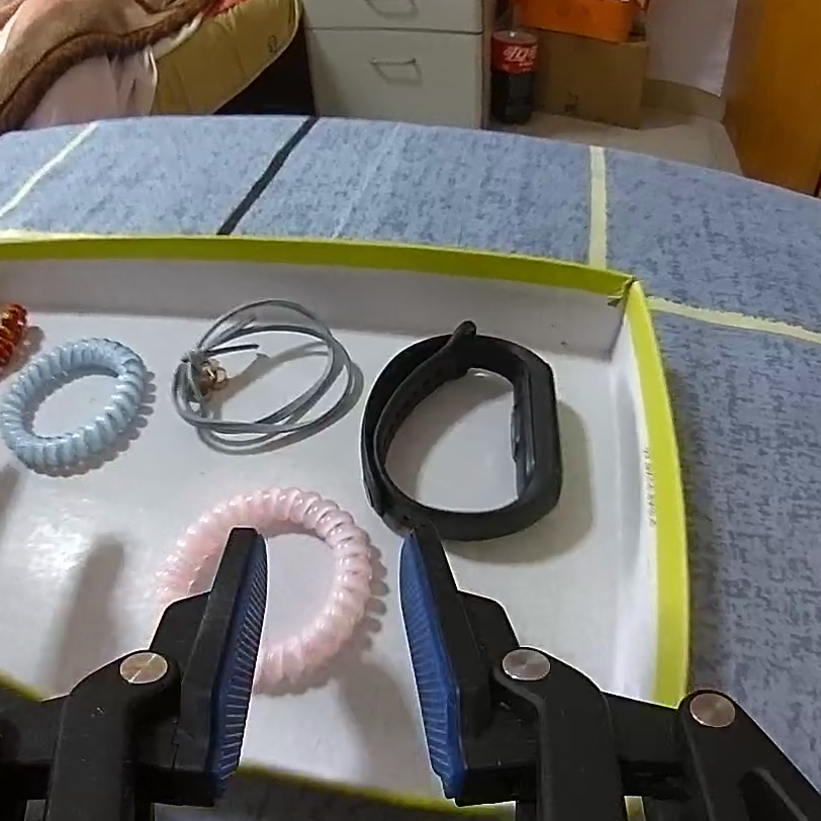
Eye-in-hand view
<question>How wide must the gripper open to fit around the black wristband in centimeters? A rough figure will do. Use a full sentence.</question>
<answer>The real-world width of the black wristband is close to 5 cm.</answer>
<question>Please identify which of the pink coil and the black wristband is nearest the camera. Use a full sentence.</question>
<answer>Weighing the pink coil against the black wristband for camera distance, the nearer is the pink coil.</answer>
